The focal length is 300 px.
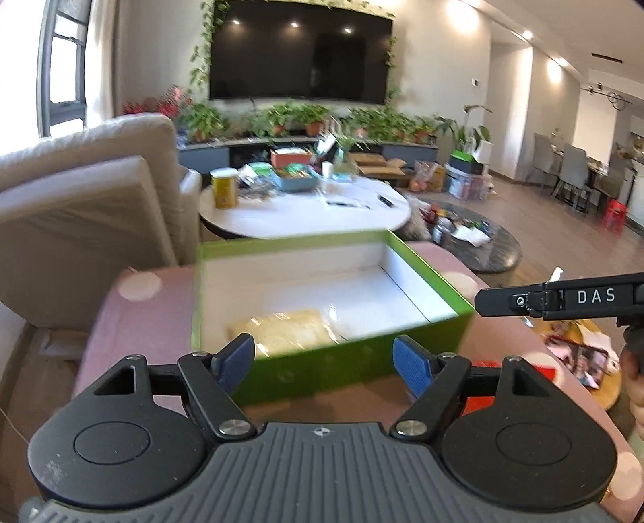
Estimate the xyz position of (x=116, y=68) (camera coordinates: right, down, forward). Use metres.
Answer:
(-1.556, -1.515, 1.484)

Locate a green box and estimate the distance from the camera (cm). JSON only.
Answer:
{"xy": [346, 364], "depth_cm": 26.2}

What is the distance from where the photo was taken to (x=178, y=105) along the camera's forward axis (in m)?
1.911

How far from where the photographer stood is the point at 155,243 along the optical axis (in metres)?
0.508

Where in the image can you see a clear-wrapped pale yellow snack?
[282,330]

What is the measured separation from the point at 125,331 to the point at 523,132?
4.746 meters

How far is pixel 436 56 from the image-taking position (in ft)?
7.953

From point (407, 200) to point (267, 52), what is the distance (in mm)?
1870

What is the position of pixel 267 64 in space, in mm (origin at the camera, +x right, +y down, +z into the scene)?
(-455, -1692, 2036)

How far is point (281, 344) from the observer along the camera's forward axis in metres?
0.295

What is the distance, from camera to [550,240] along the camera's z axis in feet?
7.283

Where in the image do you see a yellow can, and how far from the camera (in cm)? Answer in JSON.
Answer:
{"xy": [224, 187], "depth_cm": 91.0}

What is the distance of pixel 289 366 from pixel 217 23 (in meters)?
2.624

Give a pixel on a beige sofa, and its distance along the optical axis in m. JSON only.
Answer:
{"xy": [81, 193], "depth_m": 0.349}

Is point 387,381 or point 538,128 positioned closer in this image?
point 387,381

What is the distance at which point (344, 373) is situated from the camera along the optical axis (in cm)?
26.8

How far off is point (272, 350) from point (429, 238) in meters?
0.850

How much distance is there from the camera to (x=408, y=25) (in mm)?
2154

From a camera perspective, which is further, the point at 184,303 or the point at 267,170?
the point at 267,170

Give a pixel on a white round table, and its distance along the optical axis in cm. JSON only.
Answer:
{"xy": [306, 209], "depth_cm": 96.6}

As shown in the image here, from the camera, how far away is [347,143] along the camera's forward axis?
1.268m
